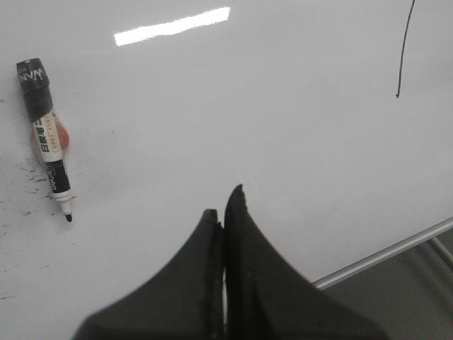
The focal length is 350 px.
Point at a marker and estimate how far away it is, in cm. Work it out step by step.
Pixel: (33, 79)
Edges: (28, 59), (71, 220)
Apparent span = sqrt((71 - 28)**2 + (220 - 59)**2) = 167 px
True span ~ 13.7 cm
Depth = focal length * true span / apparent span = 350 * 13.7 / 167 = 28.7 cm
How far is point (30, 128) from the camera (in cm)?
29.8
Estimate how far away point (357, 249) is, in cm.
46.1
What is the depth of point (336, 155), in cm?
41.1
